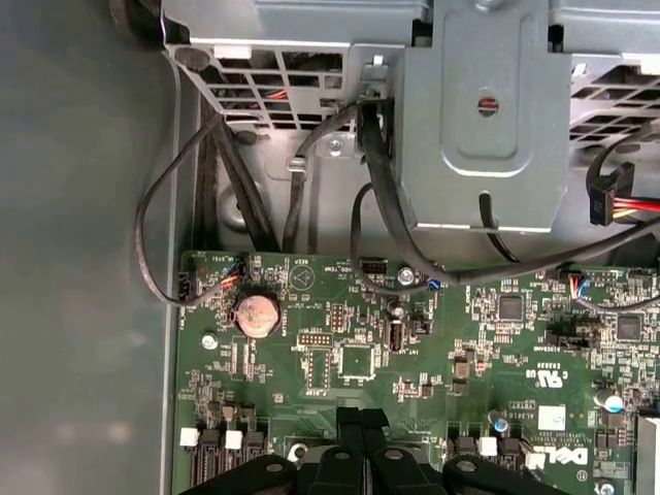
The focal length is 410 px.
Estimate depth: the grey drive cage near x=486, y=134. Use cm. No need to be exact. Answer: around 12 centimetres
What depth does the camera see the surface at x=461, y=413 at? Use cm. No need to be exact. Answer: around 20 centimetres
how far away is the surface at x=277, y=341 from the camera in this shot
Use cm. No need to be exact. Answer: around 20 centimetres
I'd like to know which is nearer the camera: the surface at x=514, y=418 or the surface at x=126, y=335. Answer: the surface at x=126, y=335
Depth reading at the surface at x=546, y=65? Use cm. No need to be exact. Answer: around 12 centimetres
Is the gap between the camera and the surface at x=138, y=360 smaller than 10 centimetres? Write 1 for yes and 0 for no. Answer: 0
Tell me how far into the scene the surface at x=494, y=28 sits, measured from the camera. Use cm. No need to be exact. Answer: around 12 centimetres
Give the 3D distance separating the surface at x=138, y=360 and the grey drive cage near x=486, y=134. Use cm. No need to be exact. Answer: around 16 centimetres
